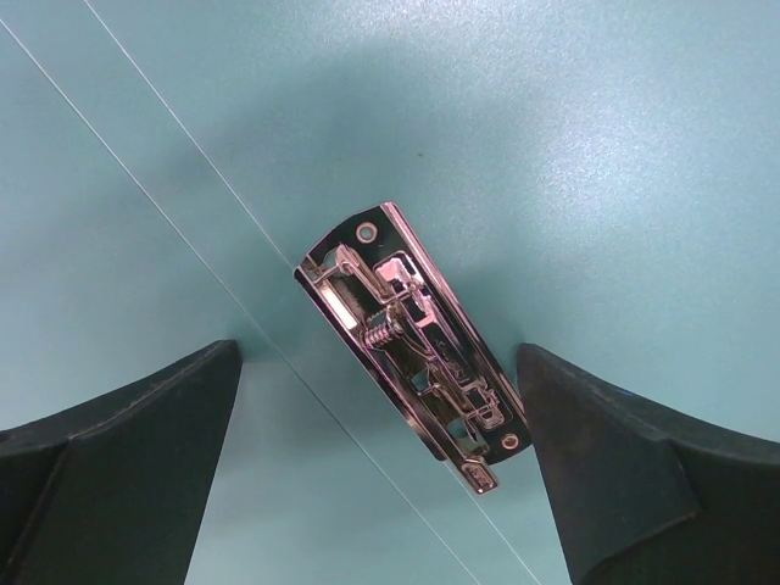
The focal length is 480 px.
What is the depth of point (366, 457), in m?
0.168
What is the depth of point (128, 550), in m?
0.087
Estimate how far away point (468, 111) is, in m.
0.123
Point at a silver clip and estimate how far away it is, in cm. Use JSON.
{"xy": [369, 274], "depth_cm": 13.9}
